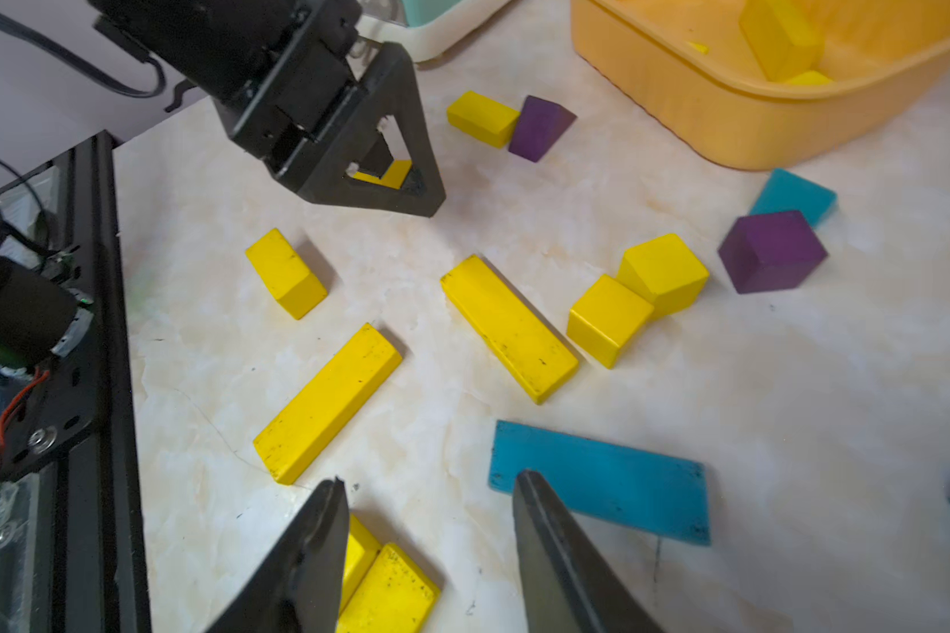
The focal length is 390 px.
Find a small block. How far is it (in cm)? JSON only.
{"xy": [315, 415], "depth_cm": 21.8}
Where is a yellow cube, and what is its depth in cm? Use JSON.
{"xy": [610, 314], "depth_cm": 19.5}
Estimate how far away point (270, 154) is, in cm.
14.8
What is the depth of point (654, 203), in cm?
25.8
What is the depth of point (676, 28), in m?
0.340
